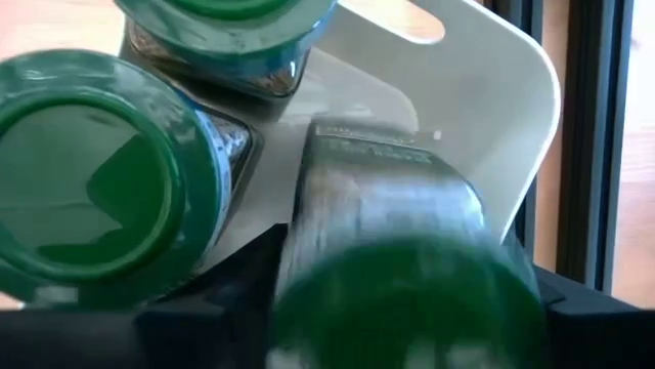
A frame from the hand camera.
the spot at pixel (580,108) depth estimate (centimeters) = 20.0
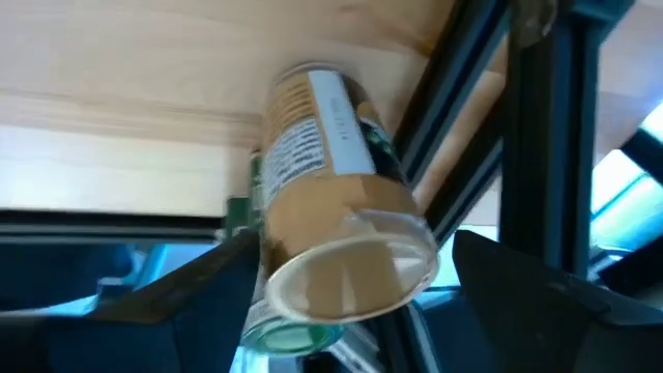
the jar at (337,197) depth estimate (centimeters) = 10.8
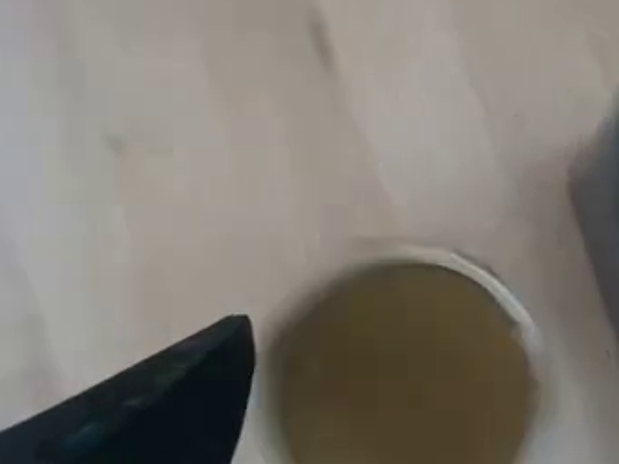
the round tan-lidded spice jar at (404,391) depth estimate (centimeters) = 21.8
